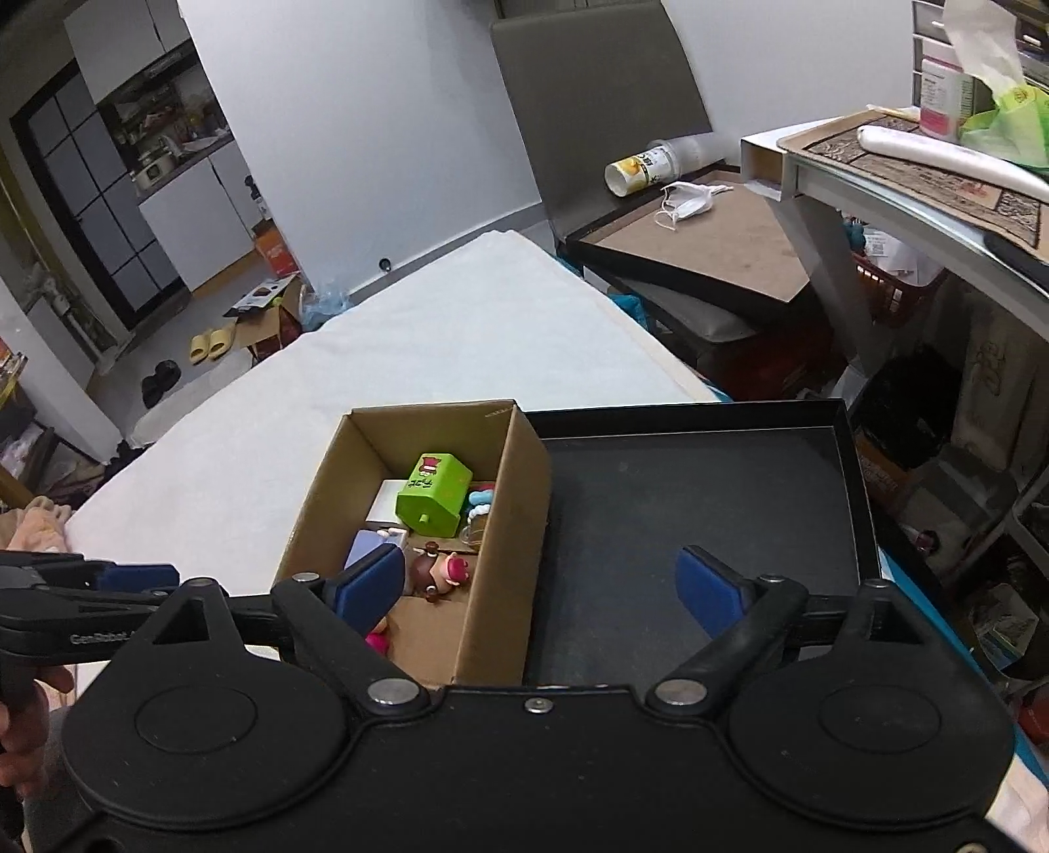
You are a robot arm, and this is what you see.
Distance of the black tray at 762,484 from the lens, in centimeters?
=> I'd say 34.2 centimeters.
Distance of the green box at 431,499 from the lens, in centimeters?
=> I'd say 34.0 centimeters.
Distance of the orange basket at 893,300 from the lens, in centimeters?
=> I'd say 40.4 centimeters.
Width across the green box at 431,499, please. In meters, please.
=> My estimate is 0.045 meters.
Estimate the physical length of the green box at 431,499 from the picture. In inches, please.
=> I'd say 2.6 inches.
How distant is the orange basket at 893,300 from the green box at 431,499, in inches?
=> Close to 19.4 inches.
